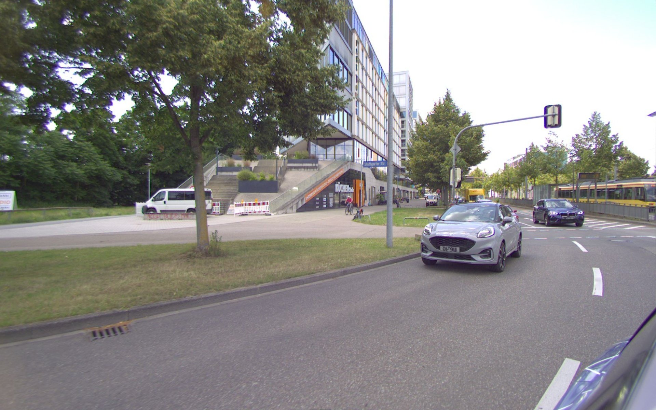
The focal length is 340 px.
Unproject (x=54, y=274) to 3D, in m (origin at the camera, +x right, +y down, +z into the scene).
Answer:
(-5.87, 1.54, 7.41)

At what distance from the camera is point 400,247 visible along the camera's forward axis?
10.8m

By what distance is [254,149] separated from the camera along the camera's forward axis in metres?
12.8

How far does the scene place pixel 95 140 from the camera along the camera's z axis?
4042 centimetres

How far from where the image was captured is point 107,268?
26.5 ft

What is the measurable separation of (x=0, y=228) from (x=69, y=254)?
1164 cm

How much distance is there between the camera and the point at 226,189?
34320mm

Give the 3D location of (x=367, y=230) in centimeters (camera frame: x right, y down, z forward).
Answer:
(215, 140, 1683)

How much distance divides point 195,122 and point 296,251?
4.56 meters

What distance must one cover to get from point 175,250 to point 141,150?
1837 inches

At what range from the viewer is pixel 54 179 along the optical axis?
36.1m

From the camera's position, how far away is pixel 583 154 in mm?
29152

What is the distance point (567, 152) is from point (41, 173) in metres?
54.9

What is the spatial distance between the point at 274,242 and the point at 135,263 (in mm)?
4821

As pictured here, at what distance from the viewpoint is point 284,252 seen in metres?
10.4

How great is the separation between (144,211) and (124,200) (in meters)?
30.9

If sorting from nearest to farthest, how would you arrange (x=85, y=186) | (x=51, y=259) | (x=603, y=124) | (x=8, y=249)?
(x=51, y=259)
(x=8, y=249)
(x=603, y=124)
(x=85, y=186)

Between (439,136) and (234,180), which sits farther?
(234,180)

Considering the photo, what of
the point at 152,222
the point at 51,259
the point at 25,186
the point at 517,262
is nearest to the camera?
the point at 517,262

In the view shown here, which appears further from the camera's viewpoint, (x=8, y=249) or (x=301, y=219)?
(x=301, y=219)

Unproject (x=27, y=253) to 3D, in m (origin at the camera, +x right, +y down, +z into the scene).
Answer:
(-8.75, 1.49, 10.02)

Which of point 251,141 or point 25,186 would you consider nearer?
point 251,141

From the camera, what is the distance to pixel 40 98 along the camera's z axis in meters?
8.85
